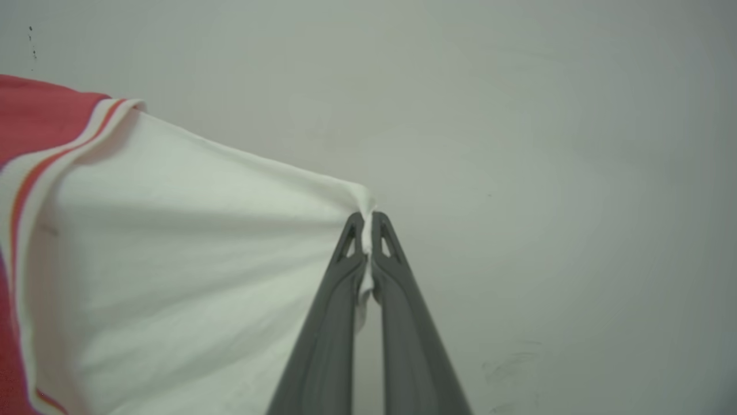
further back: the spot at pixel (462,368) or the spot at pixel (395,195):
spot at pixel (462,368)
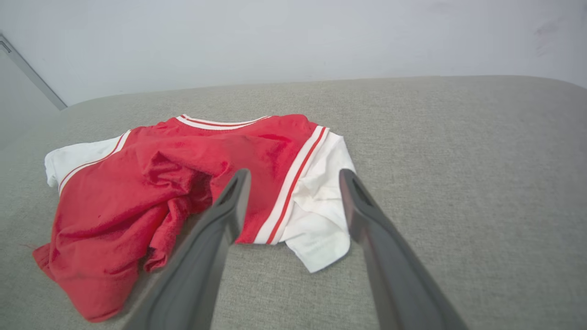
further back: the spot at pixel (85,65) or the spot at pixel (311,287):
spot at pixel (85,65)
